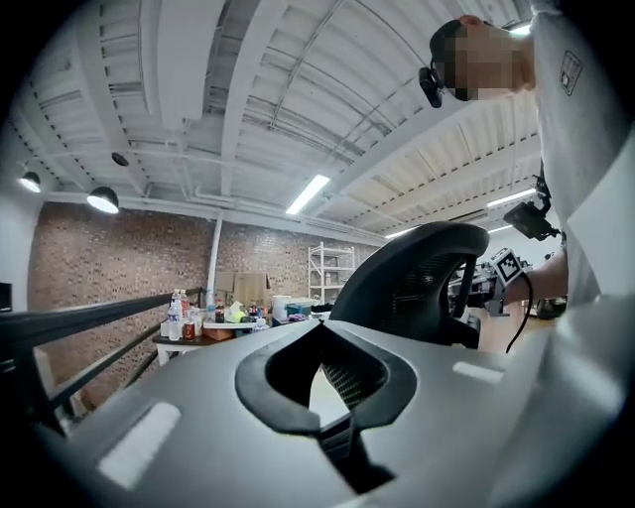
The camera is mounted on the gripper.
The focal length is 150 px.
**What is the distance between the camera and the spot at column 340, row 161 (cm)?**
about 219 cm

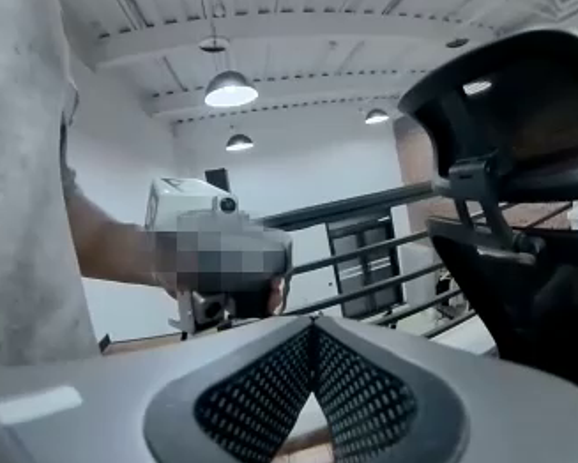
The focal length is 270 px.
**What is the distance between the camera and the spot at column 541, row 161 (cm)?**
about 21 cm

